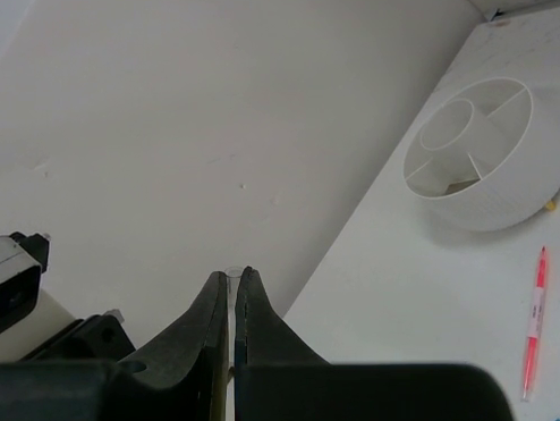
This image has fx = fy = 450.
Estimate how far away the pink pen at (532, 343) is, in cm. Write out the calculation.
Actual size ≈ 14.5 cm
Edge pixels: (525, 400), (545, 246)
Size in pixels = sqrt((545 - 525)^2 + (400 - 246)^2) = 155 px
Depth = focal length * actual size / size in pixels = 450 * 14.5 / 155 = 42.1 cm
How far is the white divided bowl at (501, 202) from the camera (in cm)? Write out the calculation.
Actual size ≈ 14.4 cm
Edge pixels: (437, 106), (540, 209)
Size in pixels = sqrt((540 - 437)^2 + (209 - 106)^2) = 146 px
Depth = focal length * actual size / size in pixels = 450 * 14.4 / 146 = 44.4 cm
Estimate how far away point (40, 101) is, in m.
0.612
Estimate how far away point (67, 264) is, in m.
0.668
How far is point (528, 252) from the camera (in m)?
0.438
